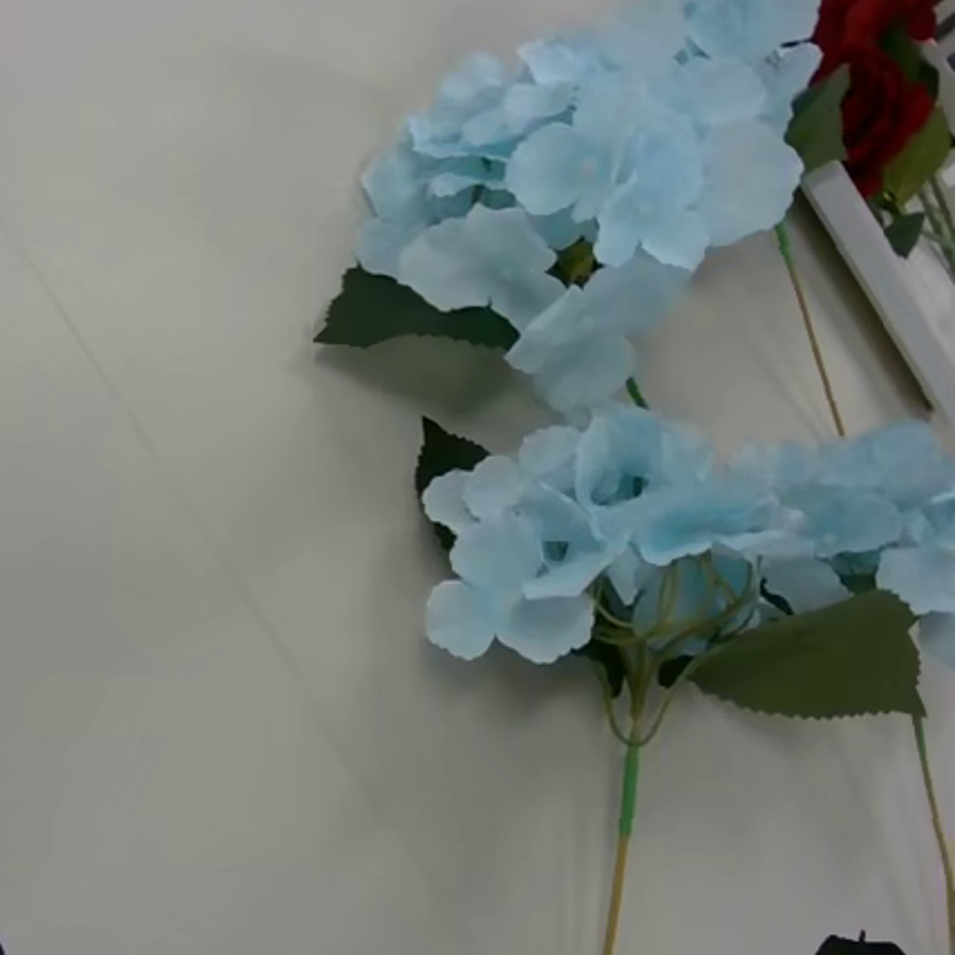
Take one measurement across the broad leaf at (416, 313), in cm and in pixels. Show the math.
True size ≈ 6.5 cm
Opposite edges: (328, 304), (511, 324)
Apparent size = √((511 − 328)² + (324 − 304)²) = 184 px
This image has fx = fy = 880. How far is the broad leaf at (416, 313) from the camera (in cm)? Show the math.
Distance from the camera = focal length × true size ÷ apparent size = 880 × 6.5 ÷ 184 = 31.1 cm
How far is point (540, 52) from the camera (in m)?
0.311
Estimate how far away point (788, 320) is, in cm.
52.2
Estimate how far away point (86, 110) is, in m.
0.287
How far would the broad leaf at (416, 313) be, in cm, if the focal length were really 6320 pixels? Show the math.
Distance from the camera = focal length × true size ÷ apparent size = 6320 × 6.5 ÷ 184 = 223.3 cm
